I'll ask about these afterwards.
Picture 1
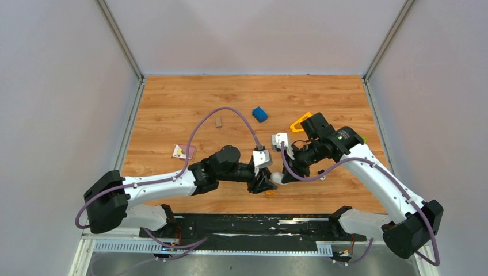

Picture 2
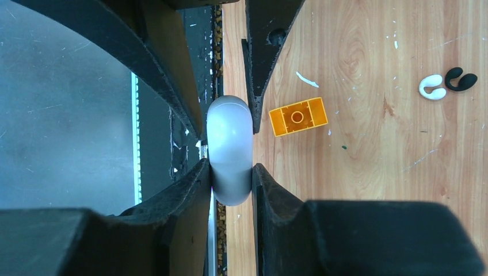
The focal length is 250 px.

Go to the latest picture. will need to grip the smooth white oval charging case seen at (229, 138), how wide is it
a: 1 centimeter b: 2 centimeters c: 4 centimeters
b
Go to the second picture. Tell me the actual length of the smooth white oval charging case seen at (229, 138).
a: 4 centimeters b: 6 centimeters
b
